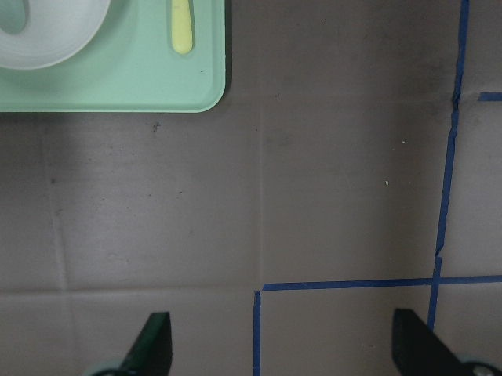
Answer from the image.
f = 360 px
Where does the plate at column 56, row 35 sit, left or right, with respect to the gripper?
left
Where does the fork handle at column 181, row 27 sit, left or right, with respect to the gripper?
left
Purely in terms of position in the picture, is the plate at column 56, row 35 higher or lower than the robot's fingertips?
higher
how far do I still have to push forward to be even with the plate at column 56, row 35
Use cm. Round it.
about 25 centimeters
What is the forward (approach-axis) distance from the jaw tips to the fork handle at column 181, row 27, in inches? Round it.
about 10 inches
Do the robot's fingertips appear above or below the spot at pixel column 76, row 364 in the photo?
above
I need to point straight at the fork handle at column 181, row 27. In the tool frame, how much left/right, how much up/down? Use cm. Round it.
9 centimeters left, 21 centimeters up
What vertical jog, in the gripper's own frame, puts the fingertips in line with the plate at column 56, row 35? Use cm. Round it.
20 centimeters up
